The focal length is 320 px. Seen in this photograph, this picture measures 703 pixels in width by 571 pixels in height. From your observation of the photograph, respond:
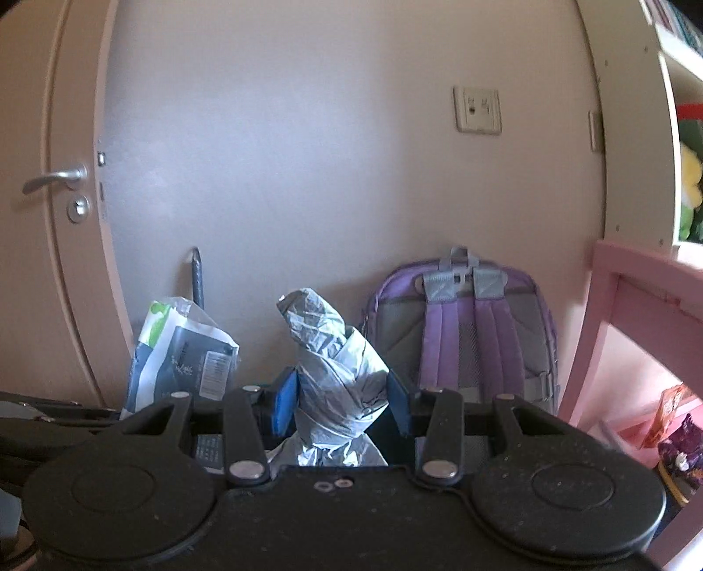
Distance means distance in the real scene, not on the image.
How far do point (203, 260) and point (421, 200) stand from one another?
41.6 centimetres

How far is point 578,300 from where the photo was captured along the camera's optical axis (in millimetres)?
559

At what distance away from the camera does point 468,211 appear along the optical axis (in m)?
0.53

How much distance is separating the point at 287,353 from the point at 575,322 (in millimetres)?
618

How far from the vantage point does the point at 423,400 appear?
9.6cm

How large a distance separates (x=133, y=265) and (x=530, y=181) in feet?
2.66

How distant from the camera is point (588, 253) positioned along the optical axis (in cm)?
52.7

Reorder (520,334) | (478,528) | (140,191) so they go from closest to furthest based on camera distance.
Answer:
(478,528)
(520,334)
(140,191)

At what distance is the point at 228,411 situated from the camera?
0.08 meters

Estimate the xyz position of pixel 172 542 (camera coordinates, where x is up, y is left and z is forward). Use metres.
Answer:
(-0.037, 0.026, 0.034)

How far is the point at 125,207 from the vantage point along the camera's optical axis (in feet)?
1.83

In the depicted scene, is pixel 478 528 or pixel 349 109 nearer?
pixel 478 528

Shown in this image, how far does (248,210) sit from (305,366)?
48.6cm

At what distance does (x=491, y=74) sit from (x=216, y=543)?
2.173 ft

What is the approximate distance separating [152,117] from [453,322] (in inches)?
26.58

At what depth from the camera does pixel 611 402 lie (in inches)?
25.34

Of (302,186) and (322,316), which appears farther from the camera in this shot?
(302,186)

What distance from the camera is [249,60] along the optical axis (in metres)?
0.46

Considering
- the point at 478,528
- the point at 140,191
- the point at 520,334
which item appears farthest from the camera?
the point at 140,191

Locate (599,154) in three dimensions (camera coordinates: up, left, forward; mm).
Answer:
(289, -519, 460)

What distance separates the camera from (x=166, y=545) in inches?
1.29

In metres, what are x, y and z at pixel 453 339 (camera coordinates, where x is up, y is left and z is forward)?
(-0.063, -0.165, 0.466)

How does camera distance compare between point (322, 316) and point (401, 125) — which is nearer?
point (322, 316)
